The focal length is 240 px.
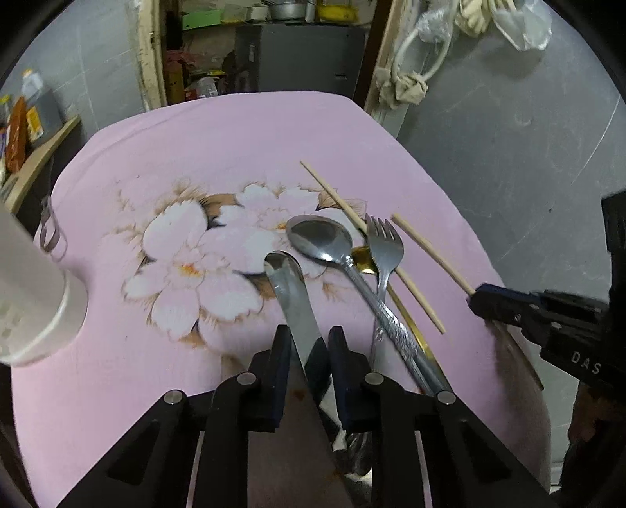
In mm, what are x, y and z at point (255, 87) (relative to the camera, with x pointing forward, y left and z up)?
(789, 229, 792)

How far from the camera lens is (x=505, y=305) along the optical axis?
0.386 feet

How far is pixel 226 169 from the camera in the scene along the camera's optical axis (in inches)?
7.39

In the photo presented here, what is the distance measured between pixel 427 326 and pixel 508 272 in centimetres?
60.4

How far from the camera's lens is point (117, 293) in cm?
12.2

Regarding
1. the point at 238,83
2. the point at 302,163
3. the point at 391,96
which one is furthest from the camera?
the point at 238,83

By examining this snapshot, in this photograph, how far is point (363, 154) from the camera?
9.15 inches

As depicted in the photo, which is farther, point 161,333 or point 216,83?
point 216,83

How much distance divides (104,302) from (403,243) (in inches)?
8.70

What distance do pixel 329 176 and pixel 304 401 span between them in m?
0.18

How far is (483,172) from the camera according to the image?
49.6 cm

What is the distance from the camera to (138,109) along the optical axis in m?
0.40

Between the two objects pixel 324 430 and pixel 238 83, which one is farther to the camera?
pixel 238 83

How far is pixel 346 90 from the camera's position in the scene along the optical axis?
2.960 feet

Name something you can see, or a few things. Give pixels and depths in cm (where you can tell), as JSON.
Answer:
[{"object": "pink cloth", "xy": [196, 391]}, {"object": "flat steel knife", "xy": [290, 289], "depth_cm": 13.4}]

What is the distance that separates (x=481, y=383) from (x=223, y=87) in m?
1.70

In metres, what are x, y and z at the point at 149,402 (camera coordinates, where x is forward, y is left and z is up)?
(0.094, 0.086, -0.070)

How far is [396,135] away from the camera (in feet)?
2.53
